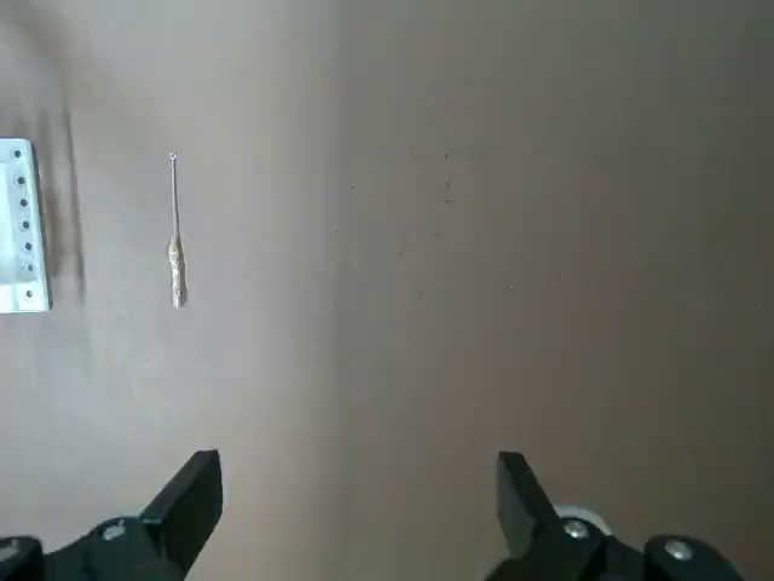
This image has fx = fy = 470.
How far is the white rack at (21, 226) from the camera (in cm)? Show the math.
True size ≈ 21.4 cm
Edges: (25, 139), (25, 311)
Size in the image = 311 - 139 = 172 px
Depth = focal length · true size / size in the image = 470 · 21.4 / 172 = 58.5 cm
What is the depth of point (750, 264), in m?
0.580
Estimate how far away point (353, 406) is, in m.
0.622
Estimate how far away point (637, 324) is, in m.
0.595
